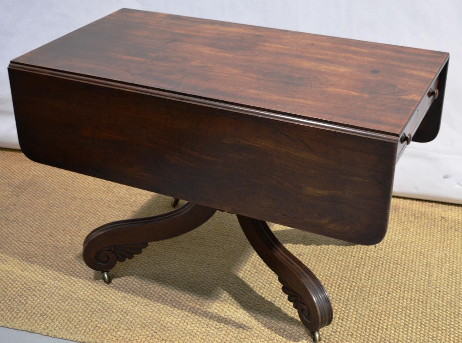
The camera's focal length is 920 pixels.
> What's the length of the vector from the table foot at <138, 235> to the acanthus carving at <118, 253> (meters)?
Around 0.090 m, point to point.
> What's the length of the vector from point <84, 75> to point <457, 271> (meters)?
Around 1.253 m, point to point.
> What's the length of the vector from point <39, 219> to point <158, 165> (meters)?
Around 0.784 m, point to point.
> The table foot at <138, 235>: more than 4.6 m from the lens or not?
no
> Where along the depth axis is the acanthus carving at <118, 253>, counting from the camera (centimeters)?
Roughly 267.8 cm.
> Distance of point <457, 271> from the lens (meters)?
2.757 m or so.
